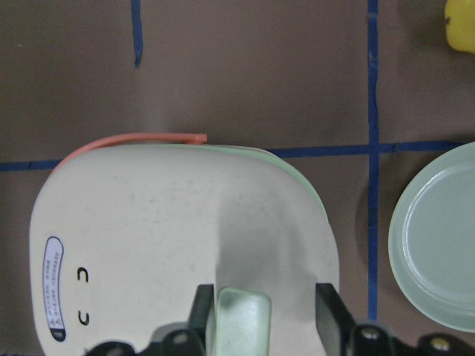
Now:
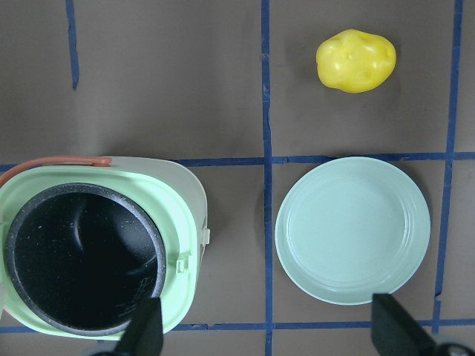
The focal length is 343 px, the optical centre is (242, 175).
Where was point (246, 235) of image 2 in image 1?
[345, 244]
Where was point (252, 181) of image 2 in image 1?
[354, 175]
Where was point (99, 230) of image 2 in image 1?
hidden
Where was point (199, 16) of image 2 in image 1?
out of view
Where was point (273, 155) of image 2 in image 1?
[380, 142]
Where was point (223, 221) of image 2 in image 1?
hidden
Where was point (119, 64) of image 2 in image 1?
[190, 33]
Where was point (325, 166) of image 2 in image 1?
[455, 153]
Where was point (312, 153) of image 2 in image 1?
[431, 139]
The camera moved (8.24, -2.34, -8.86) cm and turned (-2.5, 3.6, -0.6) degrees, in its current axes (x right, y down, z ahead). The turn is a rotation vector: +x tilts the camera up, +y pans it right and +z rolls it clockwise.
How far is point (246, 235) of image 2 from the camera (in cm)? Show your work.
Same point in image 1: (345, 244)
Lens distortion: small
With the camera's turn undone = (345, 244) rotated by (2.5, -3.6, 0.6) degrees = (321, 228)
Parallax in x = 321 − 246 = 75 px
Pixels from centre = 321 − 242 = 79 px
Depth = (focal length × move right − pixels from centre × move ahead) / parallax = (343 × 8.24 − 79 × (-8.86)) / 75 = (2826.32 − (-699.94)) / 75 = 3526.26 / 75 = 47.0 cm
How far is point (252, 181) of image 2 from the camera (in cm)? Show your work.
Same point in image 1: (354, 175)
Lens distortion: small
With the camera's turn undone = (354, 175) rotated by (2.5, -3.6, 0.6) degrees = (331, 161)
Parallax in x = 331 − 252 = 79 px
Pixels from centre = 331 − 242 = 89 px
Depth = (focal length × move right − pixels from centre × move ahead) / parallax = (343 × 8.24 − 89 × (-8.86)) / 79 = (2826.32 − (-788.54)) / 79 = 3614.86 / 79 = 45.8 cm
